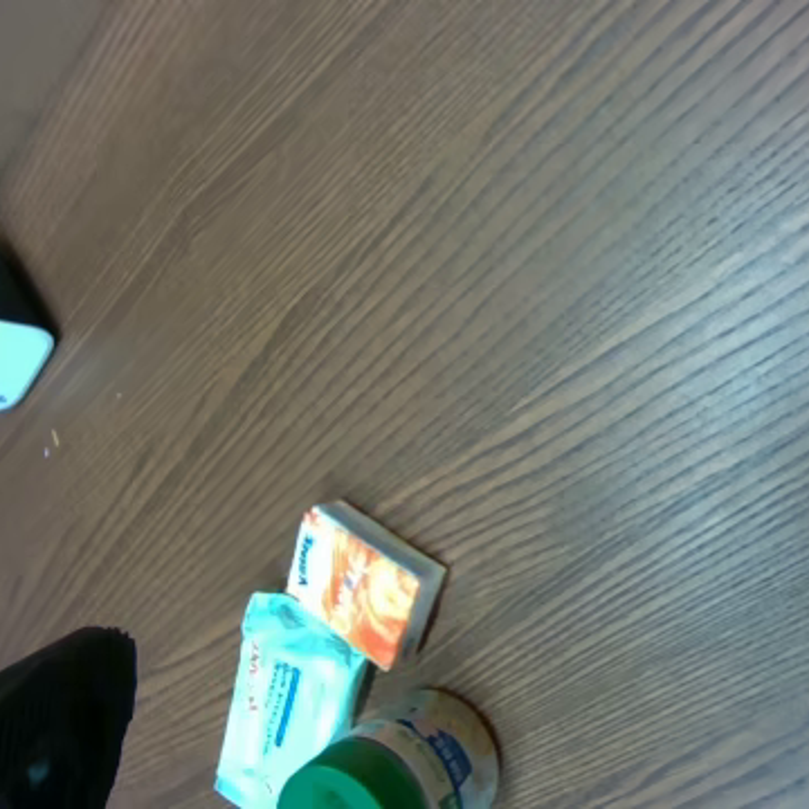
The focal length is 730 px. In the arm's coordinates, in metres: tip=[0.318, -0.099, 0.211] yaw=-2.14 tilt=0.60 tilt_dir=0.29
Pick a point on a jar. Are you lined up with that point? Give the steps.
Jar: pixel (414, 760)
Spot straight below the gripper: (745, 464)
Error right in the image ≈ -0.123 m
Error up in the image ≈ -0.129 m
Image right, in the arm's axes = (cos(yaw), sin(yaw)) = (cos(-2.14), sin(-2.14)) = (-0.539, -0.842)
Image up, in the arm's axes = (-sin(yaw), cos(yaw)) = (0.842, -0.539)
Move = error right * image right + error up * image up = -0.123 * (-0.539, -0.842) + (-0.129) * (0.842, -0.539) = (-0.042, 0.173) m
Goal = tip + move = (0.318, -0.099) + (-0.042, 0.173) = (0.276, 0.074) m
Distance to move = sqrt((-0.042)^2 + 0.173^2) = 0.178 m
Lined up (within 0.02 m)? 0.178 >= 0.02, so no
